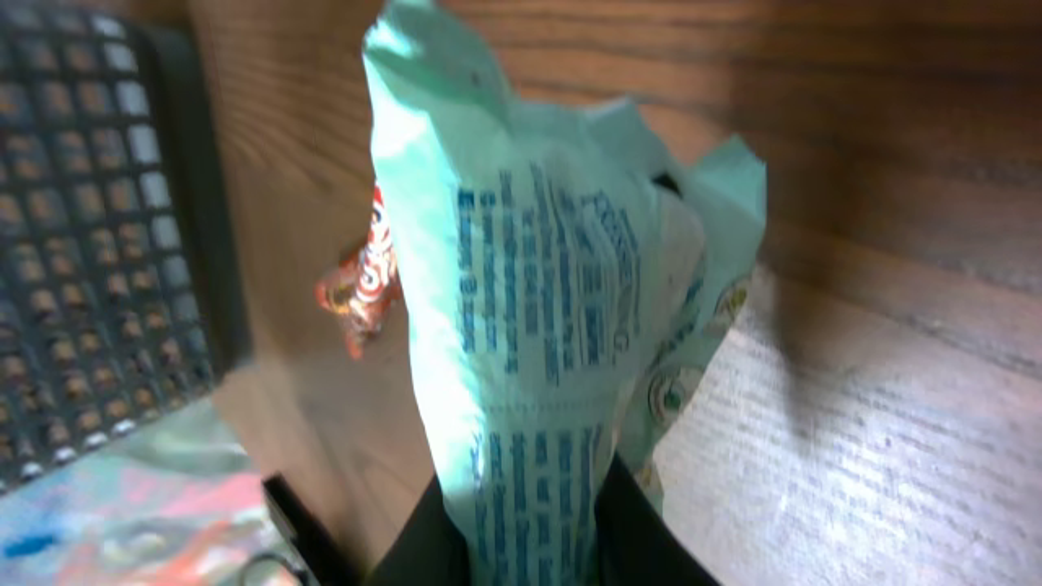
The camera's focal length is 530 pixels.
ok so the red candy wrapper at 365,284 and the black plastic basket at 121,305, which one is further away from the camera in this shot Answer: The black plastic basket
